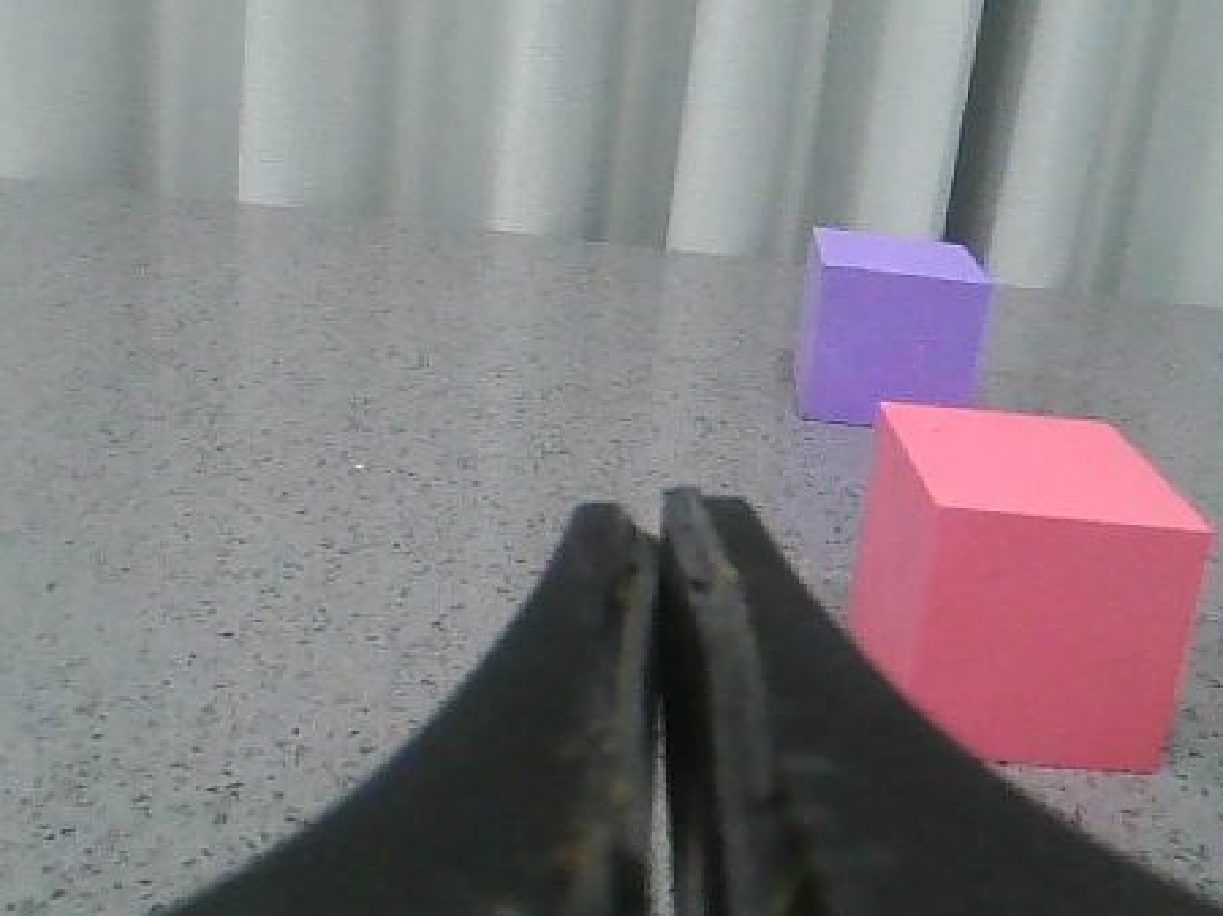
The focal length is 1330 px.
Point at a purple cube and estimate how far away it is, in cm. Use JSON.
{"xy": [898, 305], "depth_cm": 47.8}
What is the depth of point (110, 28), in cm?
72.5
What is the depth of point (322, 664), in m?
0.306
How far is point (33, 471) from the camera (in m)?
0.384
